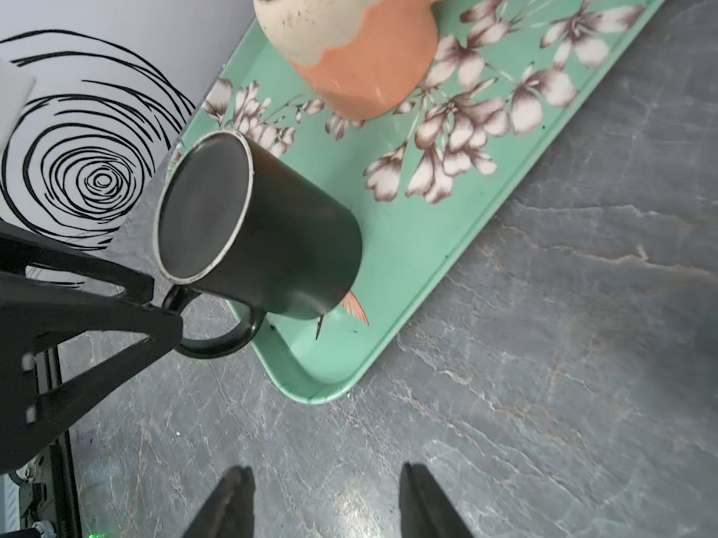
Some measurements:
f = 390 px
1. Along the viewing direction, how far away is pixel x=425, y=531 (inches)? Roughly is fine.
3 in
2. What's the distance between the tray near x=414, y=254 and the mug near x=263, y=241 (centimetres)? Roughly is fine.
9 cm
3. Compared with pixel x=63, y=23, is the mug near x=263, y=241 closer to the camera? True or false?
True
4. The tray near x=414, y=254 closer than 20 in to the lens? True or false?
True
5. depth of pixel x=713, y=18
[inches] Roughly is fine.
7 in
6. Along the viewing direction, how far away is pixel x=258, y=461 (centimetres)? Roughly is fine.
25 cm
